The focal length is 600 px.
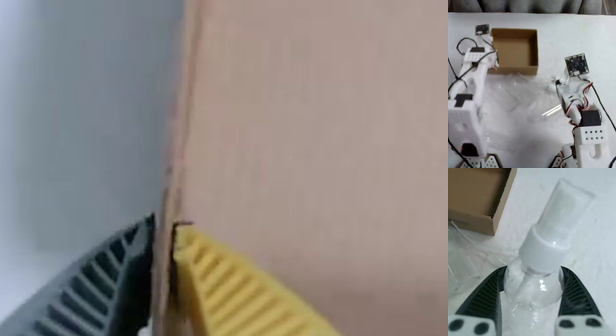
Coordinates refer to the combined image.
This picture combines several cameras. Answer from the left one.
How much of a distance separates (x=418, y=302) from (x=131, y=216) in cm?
7.3

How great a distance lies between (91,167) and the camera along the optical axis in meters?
0.142

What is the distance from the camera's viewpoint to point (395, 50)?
13.8cm

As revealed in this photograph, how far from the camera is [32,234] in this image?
0.465 ft

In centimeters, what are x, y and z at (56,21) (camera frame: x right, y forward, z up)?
(-3.9, 13.8, 3.4)

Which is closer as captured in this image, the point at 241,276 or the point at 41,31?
the point at 241,276

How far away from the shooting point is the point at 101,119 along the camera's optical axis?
141 mm

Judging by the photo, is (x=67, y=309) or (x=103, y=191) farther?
(x=103, y=191)

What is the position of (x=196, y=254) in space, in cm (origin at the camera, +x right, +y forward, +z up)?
(-0.5, 11.2, -1.6)

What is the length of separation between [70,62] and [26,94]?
13 millimetres

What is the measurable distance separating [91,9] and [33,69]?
2.0 centimetres

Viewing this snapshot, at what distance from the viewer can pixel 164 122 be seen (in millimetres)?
141

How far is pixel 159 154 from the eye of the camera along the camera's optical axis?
0.142m

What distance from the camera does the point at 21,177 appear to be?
140 millimetres

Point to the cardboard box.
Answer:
(403, 65)

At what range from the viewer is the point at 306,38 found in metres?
0.136

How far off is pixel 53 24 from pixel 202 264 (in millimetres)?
69
